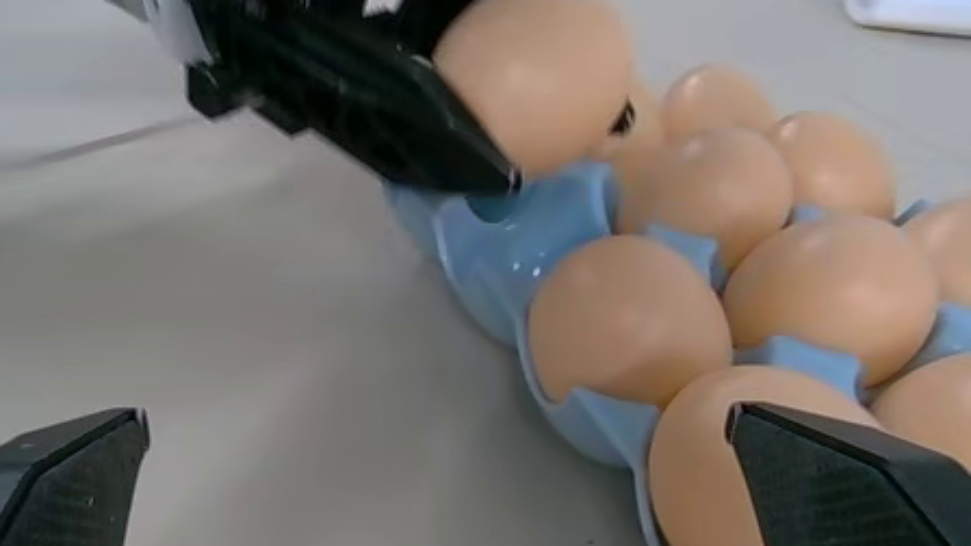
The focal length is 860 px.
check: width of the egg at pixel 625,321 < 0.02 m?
nope
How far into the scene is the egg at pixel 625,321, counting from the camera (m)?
0.172 m from the camera.
